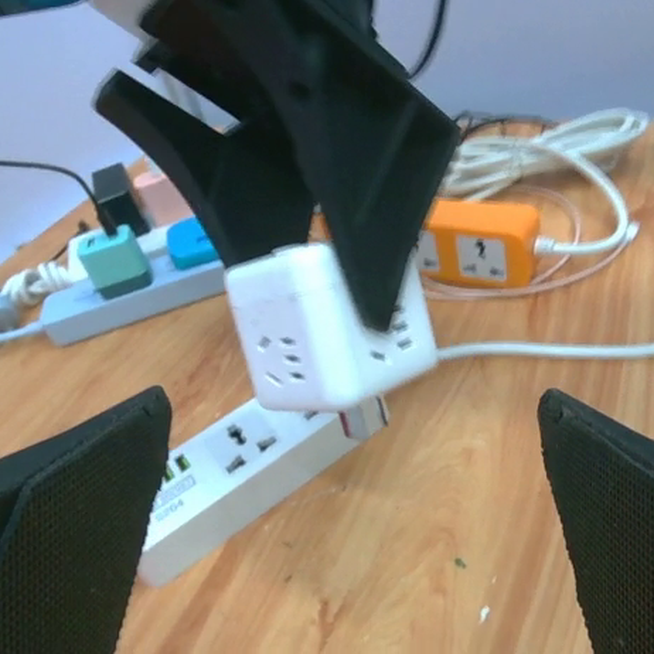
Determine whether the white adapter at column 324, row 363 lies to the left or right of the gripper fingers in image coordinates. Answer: Left
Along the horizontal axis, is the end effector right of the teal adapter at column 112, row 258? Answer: Yep
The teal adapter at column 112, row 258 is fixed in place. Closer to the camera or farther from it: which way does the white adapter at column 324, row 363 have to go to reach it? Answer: Farther
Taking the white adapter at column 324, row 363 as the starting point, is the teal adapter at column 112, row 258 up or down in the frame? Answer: Up
